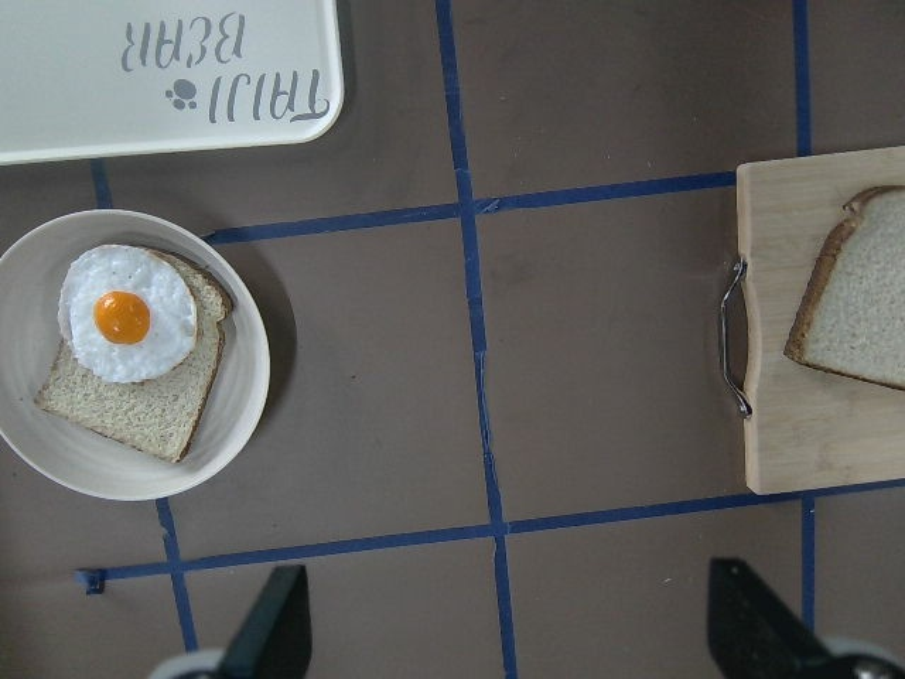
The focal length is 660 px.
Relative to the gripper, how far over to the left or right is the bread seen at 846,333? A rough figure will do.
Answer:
0.25 m to the right.
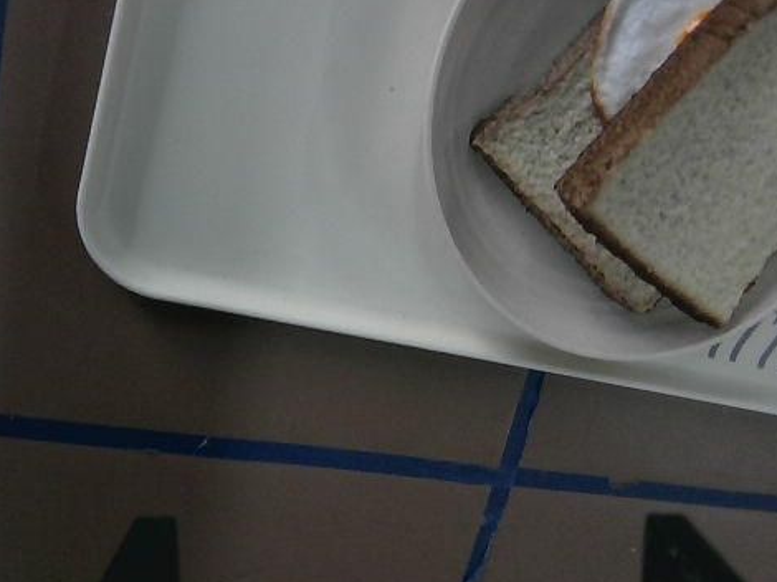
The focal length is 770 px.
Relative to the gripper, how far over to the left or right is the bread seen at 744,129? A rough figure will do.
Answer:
0.13 m to the right.
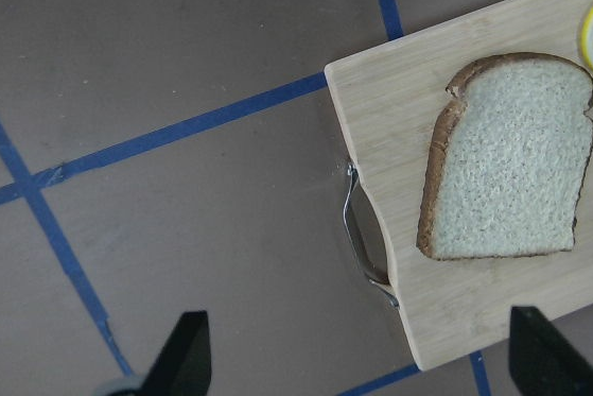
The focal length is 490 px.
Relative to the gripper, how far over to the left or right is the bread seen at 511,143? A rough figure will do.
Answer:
0.11 m to the right.
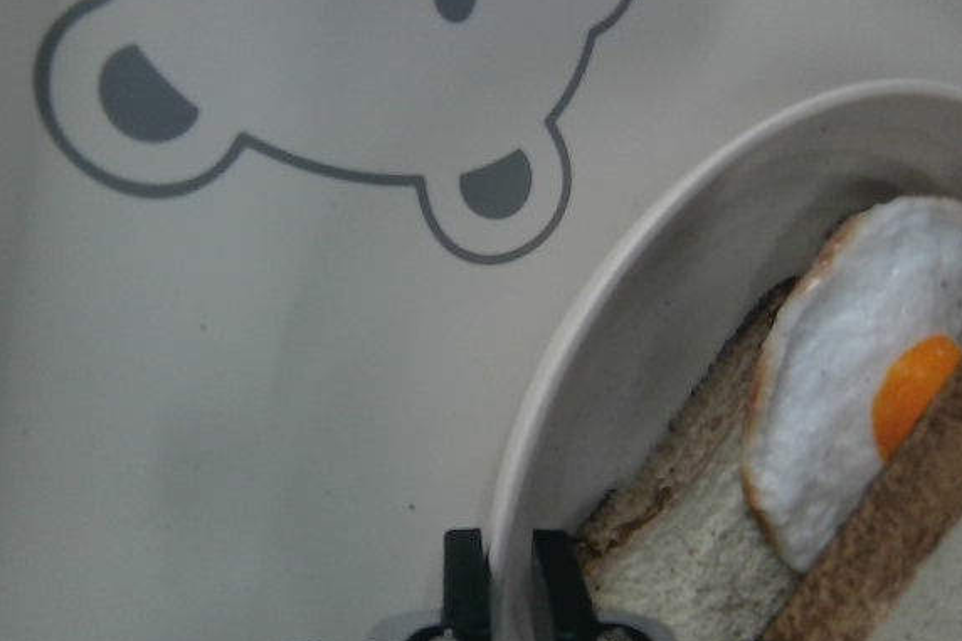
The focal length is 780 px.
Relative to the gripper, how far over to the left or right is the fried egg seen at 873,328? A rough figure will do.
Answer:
0.07 m to the right.
